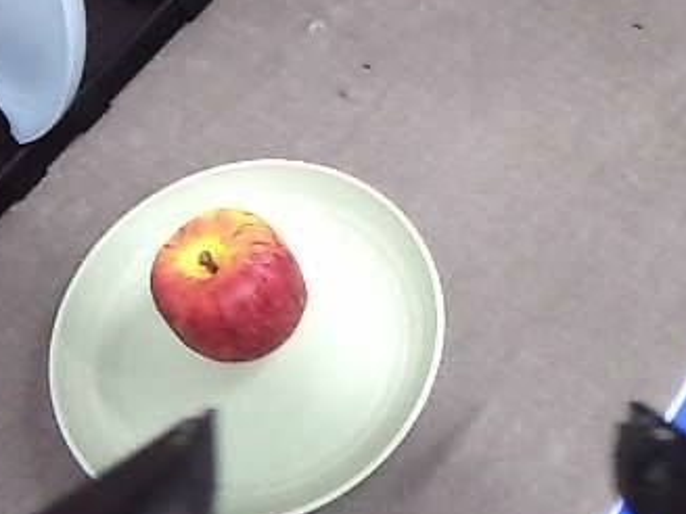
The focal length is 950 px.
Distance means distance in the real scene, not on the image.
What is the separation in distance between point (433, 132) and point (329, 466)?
20.5cm

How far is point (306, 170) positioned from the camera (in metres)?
0.534

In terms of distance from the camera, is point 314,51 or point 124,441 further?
point 314,51

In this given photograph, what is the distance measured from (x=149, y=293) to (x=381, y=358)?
5.36 inches

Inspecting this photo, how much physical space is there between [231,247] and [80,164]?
0.165 metres

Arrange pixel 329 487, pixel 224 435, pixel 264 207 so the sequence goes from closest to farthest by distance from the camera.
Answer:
pixel 329 487 → pixel 224 435 → pixel 264 207

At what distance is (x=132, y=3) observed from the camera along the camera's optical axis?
2.031 feet

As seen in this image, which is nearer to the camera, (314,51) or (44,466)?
(44,466)

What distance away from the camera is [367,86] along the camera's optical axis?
1.893ft

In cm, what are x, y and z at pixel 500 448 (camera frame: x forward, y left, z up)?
(46.2, -7.7, -9.4)

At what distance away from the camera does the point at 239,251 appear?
46.7cm

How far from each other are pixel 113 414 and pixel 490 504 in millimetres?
197

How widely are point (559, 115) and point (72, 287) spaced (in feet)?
0.942

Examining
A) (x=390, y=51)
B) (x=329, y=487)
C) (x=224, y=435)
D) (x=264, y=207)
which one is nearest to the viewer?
(x=329, y=487)

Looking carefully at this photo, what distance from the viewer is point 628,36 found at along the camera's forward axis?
22.16 inches

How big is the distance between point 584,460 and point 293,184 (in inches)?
8.54

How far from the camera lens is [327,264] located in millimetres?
517

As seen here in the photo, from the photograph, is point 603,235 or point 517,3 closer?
point 603,235

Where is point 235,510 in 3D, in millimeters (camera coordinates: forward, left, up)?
(459, 51, -121)

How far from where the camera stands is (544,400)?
470mm

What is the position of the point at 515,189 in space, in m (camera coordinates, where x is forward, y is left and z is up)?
(0.527, -0.097, 0.038)

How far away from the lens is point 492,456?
0.461 meters

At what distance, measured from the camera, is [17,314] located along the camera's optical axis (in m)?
0.545
